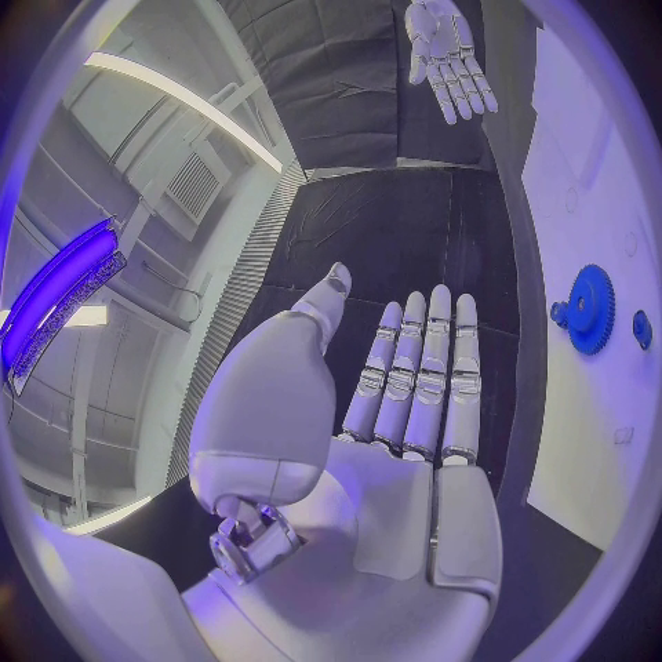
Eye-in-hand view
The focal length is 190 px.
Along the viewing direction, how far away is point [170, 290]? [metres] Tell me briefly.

Close to 1.41 m.

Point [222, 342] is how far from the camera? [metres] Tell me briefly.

Its depth is about 1.22 m.

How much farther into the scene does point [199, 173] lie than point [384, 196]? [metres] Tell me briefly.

That's about 0.36 m.

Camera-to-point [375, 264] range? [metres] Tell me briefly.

Close to 0.84 m.

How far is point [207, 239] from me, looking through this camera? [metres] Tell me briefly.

Approximately 1.57 m.

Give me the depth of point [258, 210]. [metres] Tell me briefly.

About 1.52 m from the camera.

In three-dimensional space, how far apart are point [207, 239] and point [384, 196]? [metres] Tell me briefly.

That's roughly 1.72 m.

